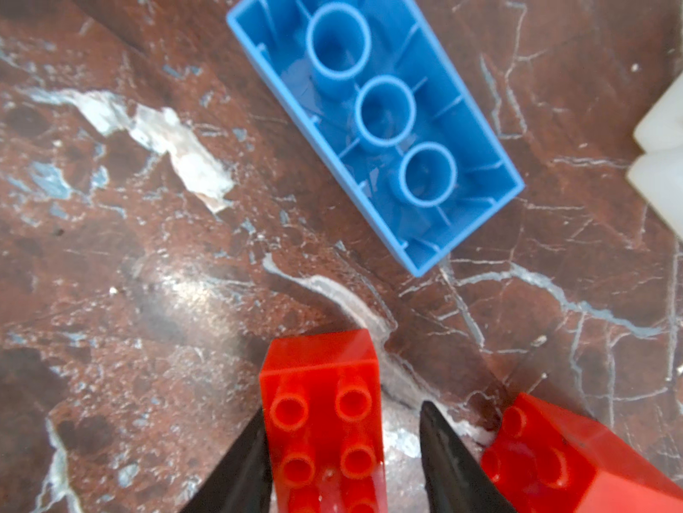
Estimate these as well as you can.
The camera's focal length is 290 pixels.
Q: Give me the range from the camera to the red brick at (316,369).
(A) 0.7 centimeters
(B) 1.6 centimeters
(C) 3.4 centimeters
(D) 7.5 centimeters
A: D
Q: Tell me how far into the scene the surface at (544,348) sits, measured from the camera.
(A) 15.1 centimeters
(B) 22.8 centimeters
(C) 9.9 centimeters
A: C
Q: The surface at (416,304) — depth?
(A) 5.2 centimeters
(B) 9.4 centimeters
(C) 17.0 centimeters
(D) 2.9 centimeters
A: B
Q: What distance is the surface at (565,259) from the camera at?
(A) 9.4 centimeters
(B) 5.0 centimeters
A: A
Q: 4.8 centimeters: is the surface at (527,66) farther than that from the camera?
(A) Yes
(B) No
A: A
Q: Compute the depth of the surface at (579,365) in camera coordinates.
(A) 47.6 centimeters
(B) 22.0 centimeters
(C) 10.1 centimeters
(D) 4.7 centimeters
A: C
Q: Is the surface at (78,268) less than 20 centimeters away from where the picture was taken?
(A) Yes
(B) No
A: A
